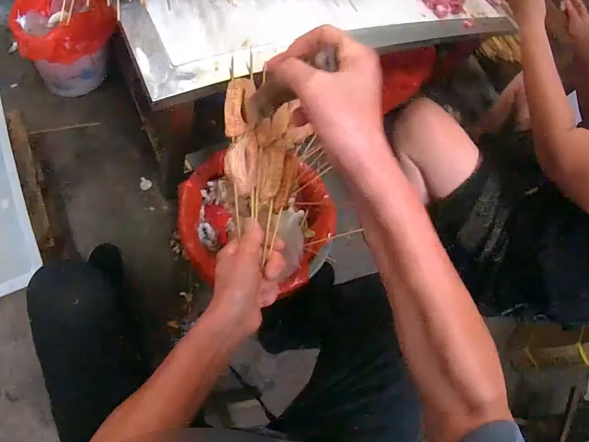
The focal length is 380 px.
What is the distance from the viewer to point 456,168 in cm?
66.2

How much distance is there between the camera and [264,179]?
441 mm

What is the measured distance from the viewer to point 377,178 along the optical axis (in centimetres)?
27.0

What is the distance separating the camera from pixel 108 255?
29.53 inches

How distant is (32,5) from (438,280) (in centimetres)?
93.4

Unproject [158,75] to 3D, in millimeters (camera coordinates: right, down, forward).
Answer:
(-150, -165, 390)

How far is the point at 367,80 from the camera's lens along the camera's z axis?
0.277 metres

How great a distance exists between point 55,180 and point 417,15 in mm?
869

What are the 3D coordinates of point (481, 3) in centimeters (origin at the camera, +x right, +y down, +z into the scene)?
(44.0, -46.2, 68.0)

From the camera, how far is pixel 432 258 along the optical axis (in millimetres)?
275

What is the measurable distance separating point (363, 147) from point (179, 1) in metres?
0.342

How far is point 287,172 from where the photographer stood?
43.7 centimetres

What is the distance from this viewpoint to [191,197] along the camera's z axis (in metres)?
0.609

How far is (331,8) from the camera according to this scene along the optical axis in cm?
50.5

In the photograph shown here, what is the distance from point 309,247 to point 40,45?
658 millimetres

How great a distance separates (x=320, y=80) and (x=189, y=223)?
1.335 ft

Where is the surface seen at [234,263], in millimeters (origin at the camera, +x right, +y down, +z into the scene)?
(-63, 45, 400)
